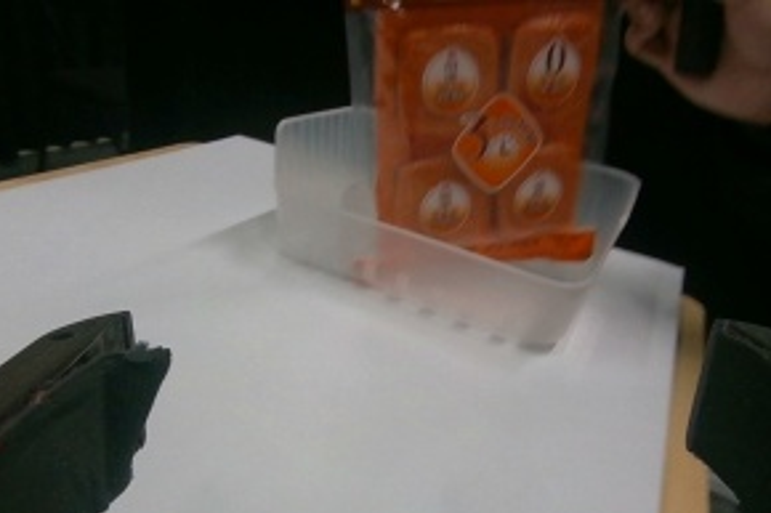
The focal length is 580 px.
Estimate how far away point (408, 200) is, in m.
0.382
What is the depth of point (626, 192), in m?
0.394
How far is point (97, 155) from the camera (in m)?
2.457
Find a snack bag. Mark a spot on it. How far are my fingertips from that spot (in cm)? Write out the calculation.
Where the fingertips would meet: at (413, 329), depth: about 11.2 cm
Snack bag: at (471, 70), depth: about 35.2 cm
Ahead = object depth - fingertip depth = 35.2 - 11.2 = 24.0 cm
Right of the fingertips: about 5.7 cm
Down from the fingertips: about -15.5 cm
Total distance = sqrt(ahead^2 + right^2 + down^2) = sqrt(24.0^2 + 5.7^2 + (-15.5)^2) = 29.1 cm
